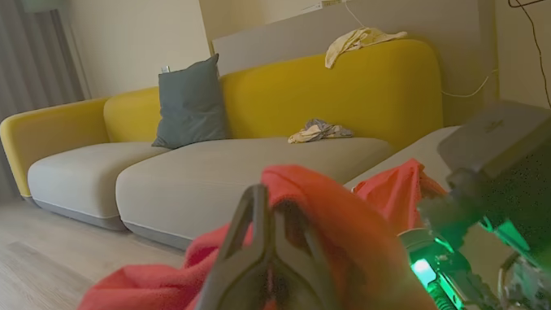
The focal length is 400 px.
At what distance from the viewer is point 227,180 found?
1228 millimetres

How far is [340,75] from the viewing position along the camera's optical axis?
4.882 ft

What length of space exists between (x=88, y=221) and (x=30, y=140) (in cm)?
95.6

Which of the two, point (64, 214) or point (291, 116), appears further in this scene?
point (64, 214)

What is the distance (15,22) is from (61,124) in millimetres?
1200

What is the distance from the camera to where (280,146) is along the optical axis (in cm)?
144.7

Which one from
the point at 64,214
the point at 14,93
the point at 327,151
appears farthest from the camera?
the point at 14,93

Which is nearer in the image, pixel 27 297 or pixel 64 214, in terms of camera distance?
pixel 27 297

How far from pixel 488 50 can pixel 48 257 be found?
2.053m

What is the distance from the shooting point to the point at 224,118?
1.915m

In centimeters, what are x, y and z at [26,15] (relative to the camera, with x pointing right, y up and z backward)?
(-204.2, 114.7, -321.9)

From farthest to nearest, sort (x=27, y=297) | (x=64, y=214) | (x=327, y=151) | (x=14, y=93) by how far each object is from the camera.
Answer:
(x=14, y=93) → (x=64, y=214) → (x=27, y=297) → (x=327, y=151)

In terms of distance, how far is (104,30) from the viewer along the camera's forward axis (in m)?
3.036

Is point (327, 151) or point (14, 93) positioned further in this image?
point (14, 93)

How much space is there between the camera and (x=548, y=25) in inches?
59.37

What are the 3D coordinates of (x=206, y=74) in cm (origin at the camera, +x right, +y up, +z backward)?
(-33.6, 39.2, -193.5)

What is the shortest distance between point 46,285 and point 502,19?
6.889ft

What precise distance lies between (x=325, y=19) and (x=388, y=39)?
0.355 m

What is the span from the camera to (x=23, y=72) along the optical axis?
3.248 meters

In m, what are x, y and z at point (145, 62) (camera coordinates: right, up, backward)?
(-0.931, 0.661, -2.832)

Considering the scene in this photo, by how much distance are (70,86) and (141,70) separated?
1026 millimetres

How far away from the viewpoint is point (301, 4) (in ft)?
7.307

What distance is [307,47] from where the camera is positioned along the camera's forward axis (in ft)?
5.988
